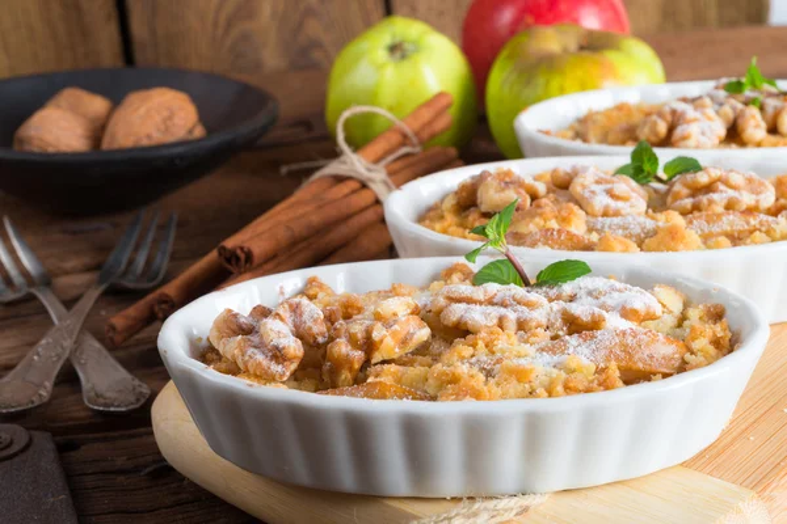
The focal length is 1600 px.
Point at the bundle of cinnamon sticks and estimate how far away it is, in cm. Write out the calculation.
Pixel: (306, 224)
Edge pixels: (109, 339), (450, 125)
Size in pixels = sqrt((450 - 109)^2 + (339 - 125)^2) = 403 px
Real size: about 14.7 cm
Distance = focal length * real size / size in pixels = 1600 * 14.7 / 403 = 58.4 cm
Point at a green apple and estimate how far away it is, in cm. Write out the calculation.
Pixel: (560, 71)
Edge pixels: (487, 96), (645, 43)
Size in pixels = sqrt((645 - 487)^2 + (96 - 43)^2) = 167 px
Real size: about 7.3 cm
Distance = focal length * real size / size in pixels = 1600 * 7.3 / 167 = 69.9 cm
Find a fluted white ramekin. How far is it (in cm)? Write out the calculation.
Pixel: (453, 430)
Edge pixels: (185, 398), (731, 414)
Size in pixels = sqrt((731 - 185)^2 + (414 - 398)^2) = 546 px
Real size: about 13.5 cm
Distance = focal length * real size / size in pixels = 1600 * 13.5 / 546 = 39.6 cm
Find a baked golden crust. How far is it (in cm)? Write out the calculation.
Pixel: (470, 338)
Edge pixels: (202, 358), (729, 334)
Size in pixels = sqrt((729 - 202)^2 + (358 - 334)^2) = 528 px
Real size: about 13.8 cm
Distance = focal length * real size / size in pixels = 1600 * 13.8 / 528 = 41.8 cm
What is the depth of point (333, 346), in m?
0.413
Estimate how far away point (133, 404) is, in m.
0.485
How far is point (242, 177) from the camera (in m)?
0.729
